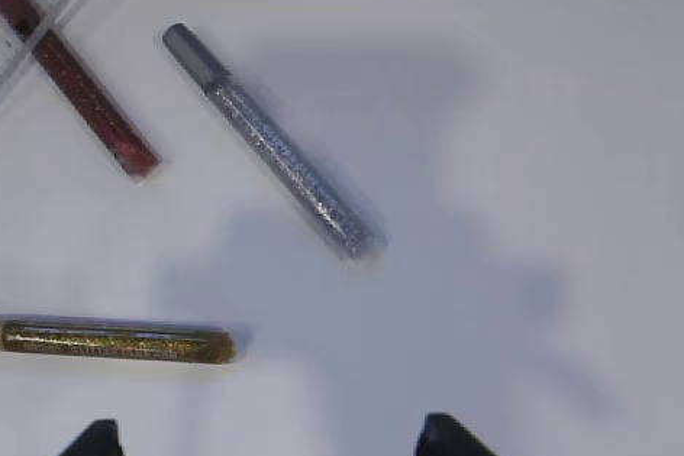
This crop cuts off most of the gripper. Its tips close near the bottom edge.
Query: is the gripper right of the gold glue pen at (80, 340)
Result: yes
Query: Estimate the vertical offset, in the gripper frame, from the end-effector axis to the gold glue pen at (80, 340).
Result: 70 mm down
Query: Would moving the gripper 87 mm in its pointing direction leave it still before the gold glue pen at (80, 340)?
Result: yes
